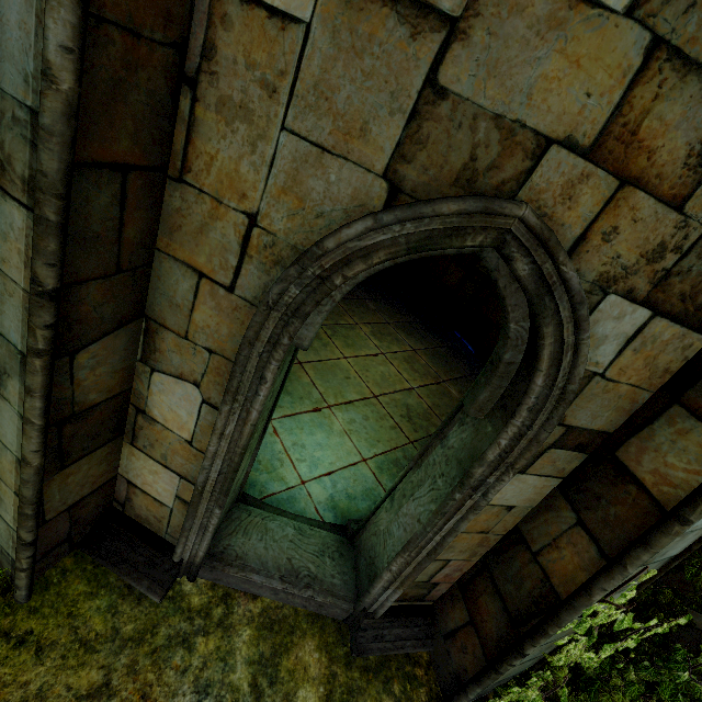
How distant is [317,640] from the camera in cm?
350

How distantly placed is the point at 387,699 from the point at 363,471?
2461 millimetres

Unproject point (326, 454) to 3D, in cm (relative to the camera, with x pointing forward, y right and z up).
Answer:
(525, -37, -155)

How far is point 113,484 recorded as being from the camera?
10.5 feet

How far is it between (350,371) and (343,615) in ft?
13.7

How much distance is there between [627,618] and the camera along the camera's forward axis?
228 centimetres

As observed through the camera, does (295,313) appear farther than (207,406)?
No

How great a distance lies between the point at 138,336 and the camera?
7.92 feet

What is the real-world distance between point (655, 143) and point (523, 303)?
2.84 feet

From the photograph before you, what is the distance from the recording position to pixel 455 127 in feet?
4.90

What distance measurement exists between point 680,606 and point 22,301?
248 inches

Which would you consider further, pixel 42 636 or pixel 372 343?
pixel 372 343

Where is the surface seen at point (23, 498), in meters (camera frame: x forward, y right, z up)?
(2.26, -2.10, -0.95)

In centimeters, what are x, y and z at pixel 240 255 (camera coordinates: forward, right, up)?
(196, -62, 54)

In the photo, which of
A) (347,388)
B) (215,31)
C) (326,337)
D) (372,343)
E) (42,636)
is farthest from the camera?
(372,343)

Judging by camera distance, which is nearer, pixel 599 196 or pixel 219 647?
pixel 599 196

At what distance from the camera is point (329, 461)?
5.18 metres

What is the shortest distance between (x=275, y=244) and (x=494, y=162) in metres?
1.11

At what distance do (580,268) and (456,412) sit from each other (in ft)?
4.91

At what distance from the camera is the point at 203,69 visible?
1654 millimetres

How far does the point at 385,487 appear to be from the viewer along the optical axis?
5207 millimetres

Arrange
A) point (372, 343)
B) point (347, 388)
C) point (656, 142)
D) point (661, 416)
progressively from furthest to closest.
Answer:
point (372, 343), point (347, 388), point (661, 416), point (656, 142)

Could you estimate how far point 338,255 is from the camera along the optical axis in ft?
5.77
